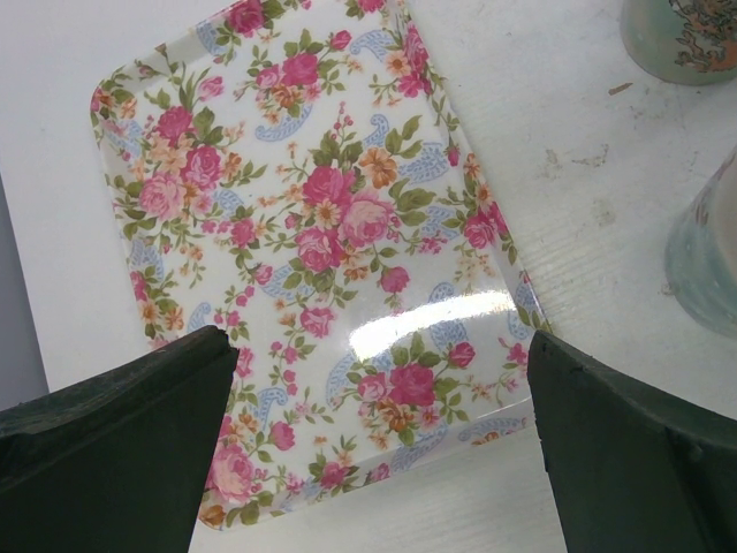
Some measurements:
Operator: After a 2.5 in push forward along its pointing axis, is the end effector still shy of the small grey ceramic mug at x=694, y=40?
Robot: Yes.
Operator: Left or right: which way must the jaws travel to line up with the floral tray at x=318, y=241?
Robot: Left.
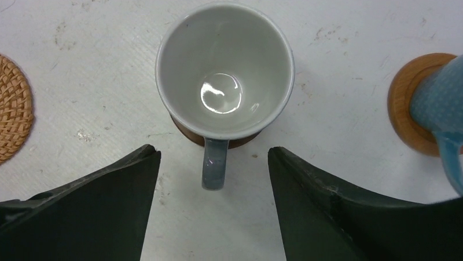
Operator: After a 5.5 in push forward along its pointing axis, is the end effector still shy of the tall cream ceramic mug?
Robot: No.
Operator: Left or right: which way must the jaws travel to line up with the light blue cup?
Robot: Right.
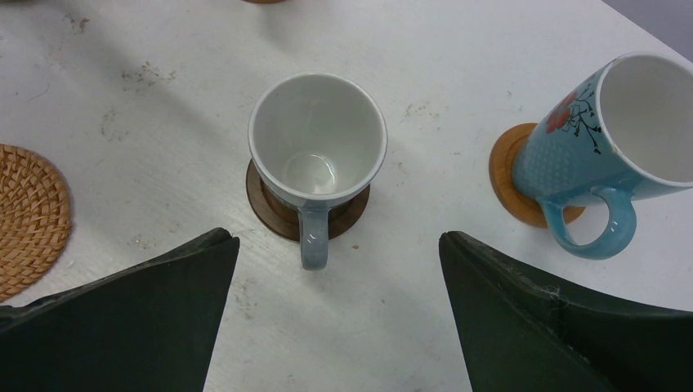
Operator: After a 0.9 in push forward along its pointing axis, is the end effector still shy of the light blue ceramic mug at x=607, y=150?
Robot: Yes.
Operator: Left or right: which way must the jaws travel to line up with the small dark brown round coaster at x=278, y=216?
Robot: Left.
